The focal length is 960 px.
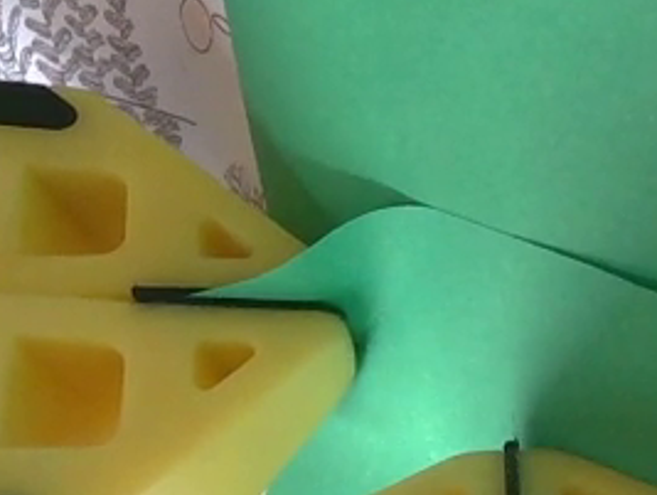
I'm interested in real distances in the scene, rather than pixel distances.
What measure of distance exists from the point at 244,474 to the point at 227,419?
11mm

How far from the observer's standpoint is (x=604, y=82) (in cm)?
6.9

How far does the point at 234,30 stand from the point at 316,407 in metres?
0.045

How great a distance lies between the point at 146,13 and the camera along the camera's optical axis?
13.9 centimetres

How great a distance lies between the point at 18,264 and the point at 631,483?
6.2 centimetres

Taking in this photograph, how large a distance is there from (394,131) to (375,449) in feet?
0.133

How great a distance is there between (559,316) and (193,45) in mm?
68

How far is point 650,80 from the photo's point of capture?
6.6 cm

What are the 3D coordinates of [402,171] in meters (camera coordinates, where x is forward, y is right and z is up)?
(0.097, 0.007, 0.008)

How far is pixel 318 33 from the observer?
0.330 ft

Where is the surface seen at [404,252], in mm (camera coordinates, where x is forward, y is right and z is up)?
(100, 8, 0)

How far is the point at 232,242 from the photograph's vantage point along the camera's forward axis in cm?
10.9

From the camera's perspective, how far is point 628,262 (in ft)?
0.244

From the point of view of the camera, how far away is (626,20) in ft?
0.214

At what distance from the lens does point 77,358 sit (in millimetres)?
100

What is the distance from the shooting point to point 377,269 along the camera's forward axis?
4.10 inches

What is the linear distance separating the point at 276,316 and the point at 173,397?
0.014m

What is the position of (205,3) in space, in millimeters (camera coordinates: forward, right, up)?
(122, -15, 31)
